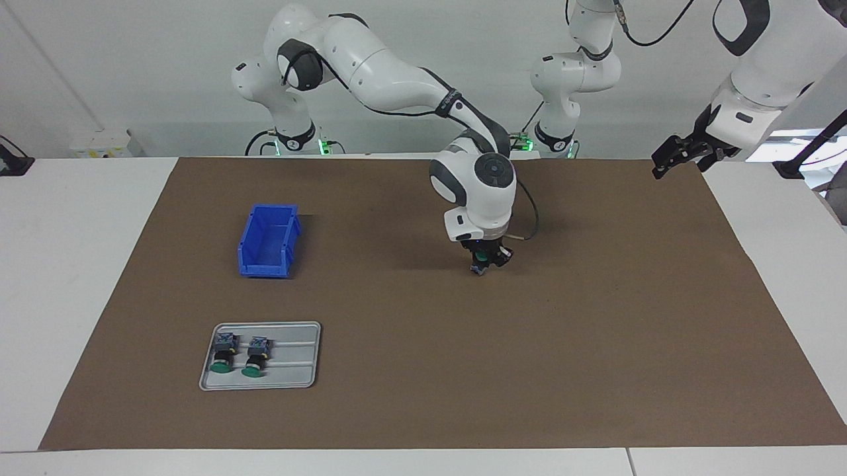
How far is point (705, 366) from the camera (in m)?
0.884
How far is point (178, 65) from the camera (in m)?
1.620
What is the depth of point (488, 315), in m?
0.948
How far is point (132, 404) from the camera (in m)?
0.817
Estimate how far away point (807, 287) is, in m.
1.018
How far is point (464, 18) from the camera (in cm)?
151.9
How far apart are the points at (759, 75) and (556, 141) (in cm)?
77.0
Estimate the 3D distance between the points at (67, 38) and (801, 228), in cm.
250.0
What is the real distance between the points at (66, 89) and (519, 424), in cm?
210.9
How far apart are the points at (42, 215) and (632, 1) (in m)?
2.005
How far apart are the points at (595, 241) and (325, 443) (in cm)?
80.0
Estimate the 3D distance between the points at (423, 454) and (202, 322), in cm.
56.6
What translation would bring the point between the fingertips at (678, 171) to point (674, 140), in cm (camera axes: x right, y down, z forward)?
-6.5, -3.6, -9.3
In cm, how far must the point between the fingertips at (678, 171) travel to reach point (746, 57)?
24.5
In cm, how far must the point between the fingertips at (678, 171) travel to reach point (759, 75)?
24.9
